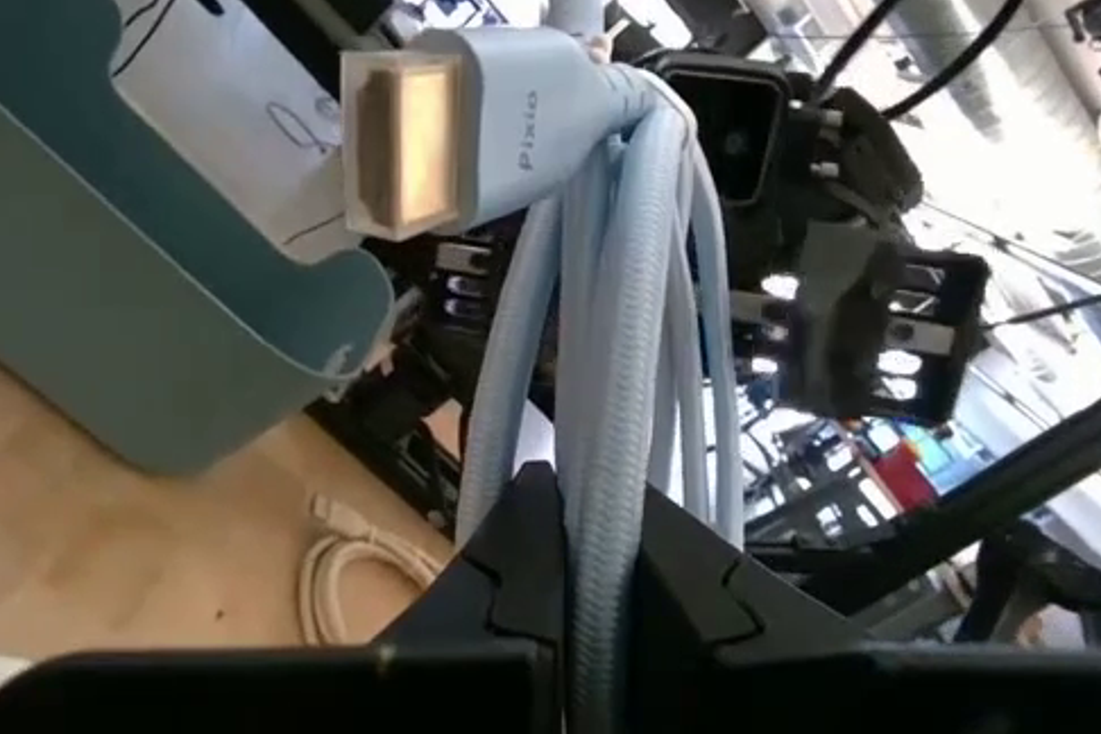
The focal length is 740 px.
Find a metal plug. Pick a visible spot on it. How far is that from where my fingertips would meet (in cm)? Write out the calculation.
Where the fingertips would meet: at (572, 489), depth ≈ 11.0 cm
Metal plug: at (404, 137), depth ≈ 8.2 cm
Forward = object depth − fingertip depth = 8.2 − 11.0 = -2.8 cm
Right of the fingertips ≈ -2.1 cm
Down from the fingertips ≈ -4.4 cm
Straight-line distance = √(forward² + right² + down²) = √((-2.8)² + (-2.1)² + (-4.4)²) = 5.6 cm
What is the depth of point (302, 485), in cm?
47.9
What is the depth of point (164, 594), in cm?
34.6
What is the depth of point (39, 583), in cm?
30.3
